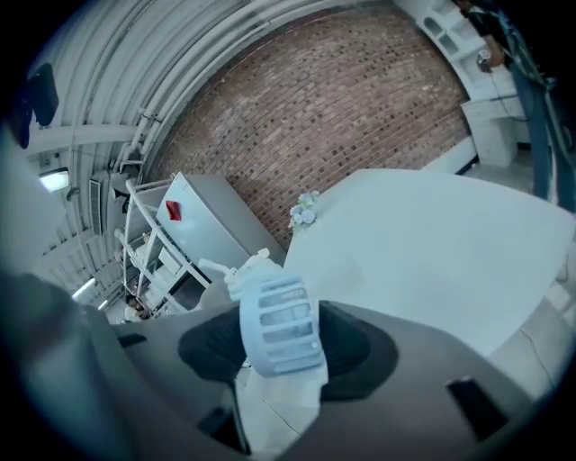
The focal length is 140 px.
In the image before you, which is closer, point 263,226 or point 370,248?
point 370,248

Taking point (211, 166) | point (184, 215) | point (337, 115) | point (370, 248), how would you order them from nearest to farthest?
1. point (370, 248)
2. point (184, 215)
3. point (337, 115)
4. point (211, 166)

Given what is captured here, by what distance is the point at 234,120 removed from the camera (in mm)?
1075

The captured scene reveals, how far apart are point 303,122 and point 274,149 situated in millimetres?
367

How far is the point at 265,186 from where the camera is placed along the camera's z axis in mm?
1320

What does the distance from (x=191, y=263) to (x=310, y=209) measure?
1.093 metres

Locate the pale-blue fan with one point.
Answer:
[274, 311]

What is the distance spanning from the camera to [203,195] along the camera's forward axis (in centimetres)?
84.6

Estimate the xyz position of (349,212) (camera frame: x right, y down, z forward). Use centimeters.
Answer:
(23.4, -7.6, 50.1)

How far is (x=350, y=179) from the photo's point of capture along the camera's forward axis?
897mm

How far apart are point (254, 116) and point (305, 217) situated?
3.891ft

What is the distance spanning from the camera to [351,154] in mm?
1099

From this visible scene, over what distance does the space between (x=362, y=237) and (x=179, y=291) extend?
81.85 inches

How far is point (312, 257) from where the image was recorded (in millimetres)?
413

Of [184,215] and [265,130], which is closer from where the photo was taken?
[184,215]

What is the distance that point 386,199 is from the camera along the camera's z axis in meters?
0.390

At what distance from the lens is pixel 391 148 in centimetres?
100.4

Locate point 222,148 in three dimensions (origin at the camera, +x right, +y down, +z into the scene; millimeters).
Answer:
(-692, -867, 1199)
